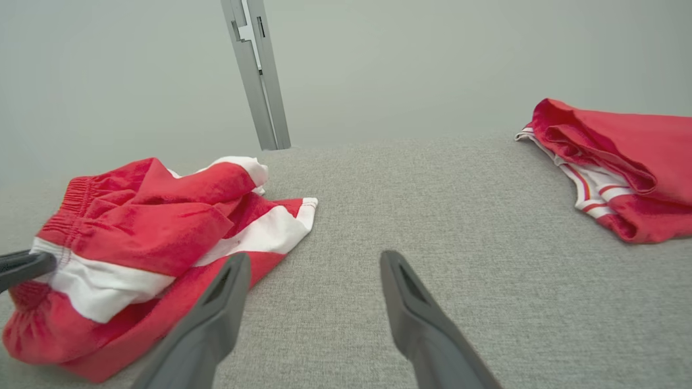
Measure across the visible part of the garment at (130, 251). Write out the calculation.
Actual size ≈ 19.6 cm
Opposite edges: (3, 334), (264, 166)
Apparent size = √((264 − 3)² + (334 − 166)²) = 310 px
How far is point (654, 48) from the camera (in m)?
0.546
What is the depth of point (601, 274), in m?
0.189
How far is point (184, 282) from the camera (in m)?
0.194
